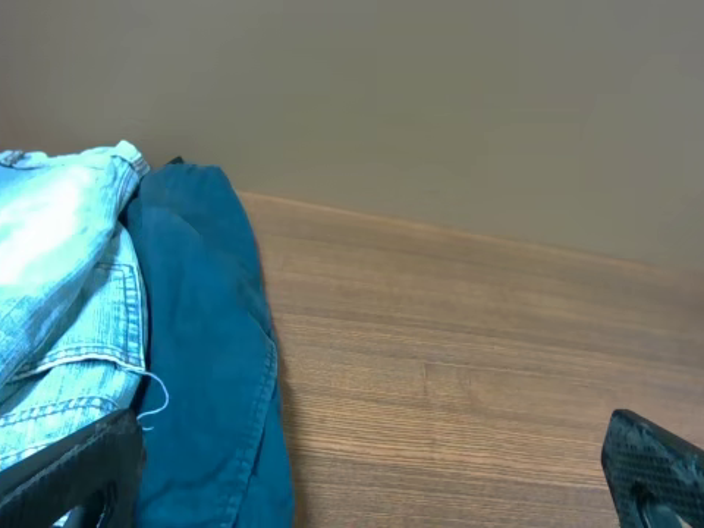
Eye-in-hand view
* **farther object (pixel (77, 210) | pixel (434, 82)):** pixel (434, 82)
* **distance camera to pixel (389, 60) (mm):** 525
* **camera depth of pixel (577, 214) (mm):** 616
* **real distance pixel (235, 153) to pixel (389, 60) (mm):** 216
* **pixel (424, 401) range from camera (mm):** 349
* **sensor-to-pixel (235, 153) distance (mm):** 594
